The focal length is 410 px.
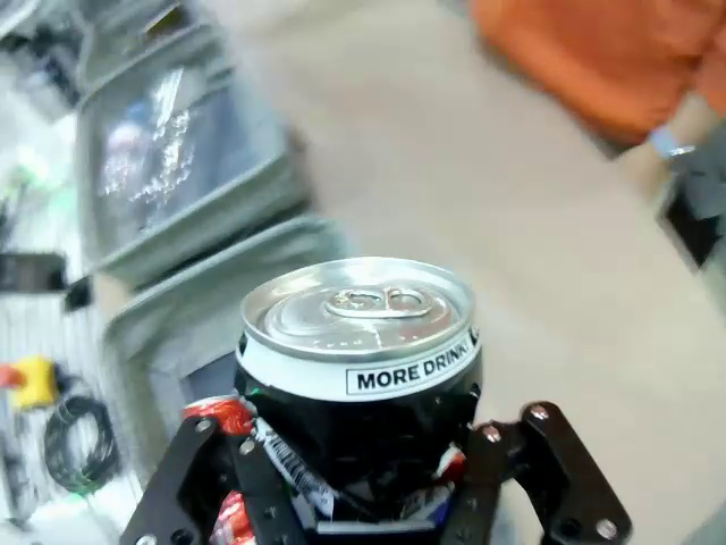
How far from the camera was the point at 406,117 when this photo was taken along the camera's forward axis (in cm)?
45.3

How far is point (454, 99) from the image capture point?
46.0 centimetres

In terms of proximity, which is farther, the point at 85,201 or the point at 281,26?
the point at 281,26

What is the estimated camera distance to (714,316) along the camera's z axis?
311 millimetres

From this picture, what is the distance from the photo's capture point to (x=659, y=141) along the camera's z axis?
40.1 cm

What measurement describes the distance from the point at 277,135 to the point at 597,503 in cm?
33.0

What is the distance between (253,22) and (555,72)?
49.5cm

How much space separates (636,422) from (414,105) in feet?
1.359

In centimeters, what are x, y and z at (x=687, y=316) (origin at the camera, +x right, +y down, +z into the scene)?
(32.0, 3.6, 31.6)

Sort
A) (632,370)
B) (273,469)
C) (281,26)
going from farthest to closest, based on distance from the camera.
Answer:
(281,26)
(632,370)
(273,469)

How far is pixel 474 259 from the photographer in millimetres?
368

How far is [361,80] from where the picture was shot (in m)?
0.489

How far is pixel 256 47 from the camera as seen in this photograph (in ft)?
1.817

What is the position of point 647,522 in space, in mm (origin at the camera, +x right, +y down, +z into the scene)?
(243, 208, 247)

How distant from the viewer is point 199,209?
311 millimetres

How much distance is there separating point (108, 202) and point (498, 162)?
0.419 m

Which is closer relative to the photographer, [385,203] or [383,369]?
[383,369]

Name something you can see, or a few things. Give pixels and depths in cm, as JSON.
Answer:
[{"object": "dark silver-topped can", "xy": [357, 368], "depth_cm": 9.1}]
